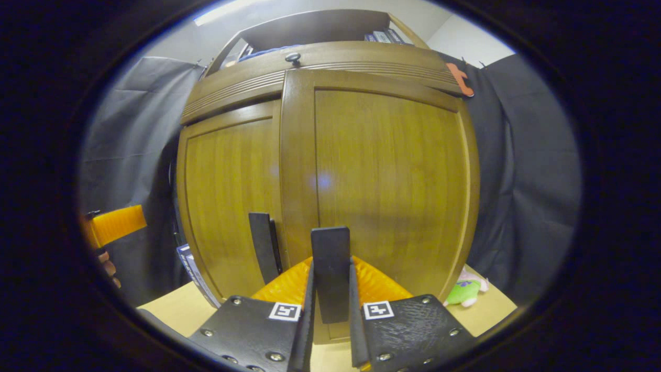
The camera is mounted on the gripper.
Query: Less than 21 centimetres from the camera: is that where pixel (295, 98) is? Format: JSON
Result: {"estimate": true}
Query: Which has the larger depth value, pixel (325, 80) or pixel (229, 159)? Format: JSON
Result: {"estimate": "pixel (229, 159)"}
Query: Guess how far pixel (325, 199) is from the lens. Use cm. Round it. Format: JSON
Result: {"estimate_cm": 16}
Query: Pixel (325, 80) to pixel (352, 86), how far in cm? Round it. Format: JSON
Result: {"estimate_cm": 3}
